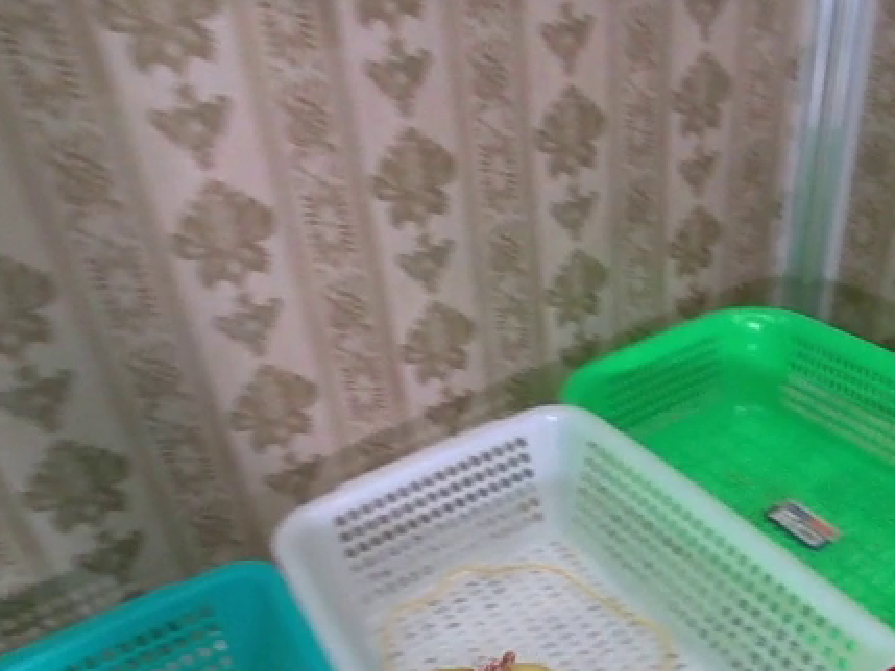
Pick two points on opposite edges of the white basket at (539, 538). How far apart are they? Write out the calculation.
Real size ≈ 37.4 cm
Edges: (277, 530), (862, 609)
Size in the image = √((862 - 277)² + (609 - 530)²) = 590 px
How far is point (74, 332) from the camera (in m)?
0.499
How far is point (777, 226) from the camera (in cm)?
82.4
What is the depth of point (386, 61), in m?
0.533
